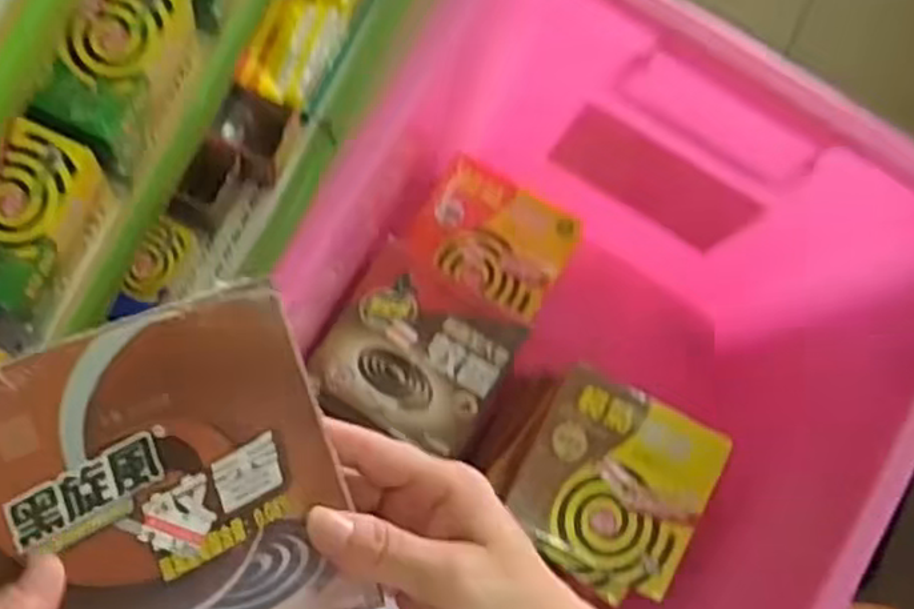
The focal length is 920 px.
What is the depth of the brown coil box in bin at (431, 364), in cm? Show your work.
Edges: (455, 283), (372, 429)
Real span ≈ 13.4 cm
Span in the image = √((455 - 372)² + (429 - 283)²) = 168 px
Depth = focal length × real span / span in the image = 920 × 13.4 / 168 = 73.4 cm
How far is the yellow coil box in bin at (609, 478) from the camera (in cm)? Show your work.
Edges: (509, 443), (694, 535)
Real span ≈ 15.3 cm
Span in the image = √((694 - 509)² + (535 - 443)²) = 207 px
Depth = focal length × real span / span in the image = 920 × 15.3 / 207 = 68.0 cm
